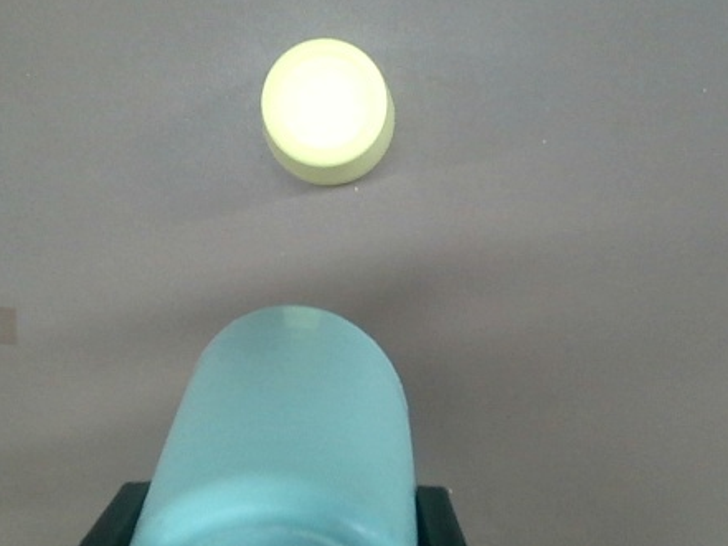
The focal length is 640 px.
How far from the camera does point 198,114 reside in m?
0.365

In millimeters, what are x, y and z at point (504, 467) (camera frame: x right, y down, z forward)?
(87, 122, 403)

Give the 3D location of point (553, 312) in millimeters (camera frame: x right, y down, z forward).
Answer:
(113, 24, 389)

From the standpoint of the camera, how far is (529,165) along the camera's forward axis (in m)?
0.375

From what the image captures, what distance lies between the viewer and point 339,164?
296 mm

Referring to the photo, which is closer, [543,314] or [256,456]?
[256,456]

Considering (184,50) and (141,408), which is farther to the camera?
(141,408)

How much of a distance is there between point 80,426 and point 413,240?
239 mm

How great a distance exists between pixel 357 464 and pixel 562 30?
31.5cm

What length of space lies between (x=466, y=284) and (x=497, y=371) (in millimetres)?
58

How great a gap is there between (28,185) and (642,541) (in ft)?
1.447

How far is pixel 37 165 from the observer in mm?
367

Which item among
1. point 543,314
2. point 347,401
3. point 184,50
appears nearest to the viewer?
point 347,401

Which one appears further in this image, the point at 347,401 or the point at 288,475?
the point at 347,401

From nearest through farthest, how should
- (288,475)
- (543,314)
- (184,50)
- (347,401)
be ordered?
(288,475) < (347,401) < (184,50) < (543,314)

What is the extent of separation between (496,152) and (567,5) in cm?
8.9

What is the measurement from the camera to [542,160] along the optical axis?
0.375 metres

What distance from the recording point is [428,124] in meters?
0.370

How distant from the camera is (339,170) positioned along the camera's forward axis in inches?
12.40

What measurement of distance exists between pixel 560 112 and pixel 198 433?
305 millimetres

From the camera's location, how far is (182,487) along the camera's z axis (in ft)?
0.385

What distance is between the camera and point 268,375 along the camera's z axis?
15.3 centimetres

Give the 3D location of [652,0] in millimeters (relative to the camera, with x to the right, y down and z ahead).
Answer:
(160, -151, 363)
